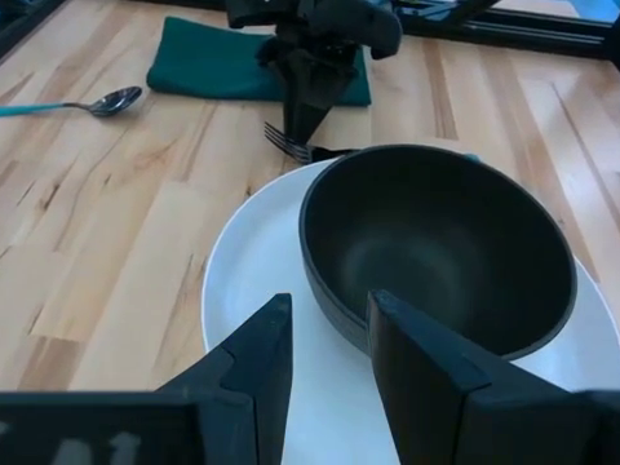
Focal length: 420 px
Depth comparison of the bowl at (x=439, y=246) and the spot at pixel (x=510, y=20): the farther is the spot at pixel (x=510, y=20).
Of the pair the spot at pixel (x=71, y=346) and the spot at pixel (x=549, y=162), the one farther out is the spot at pixel (x=549, y=162).
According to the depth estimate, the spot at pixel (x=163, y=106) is 410 mm from the camera.
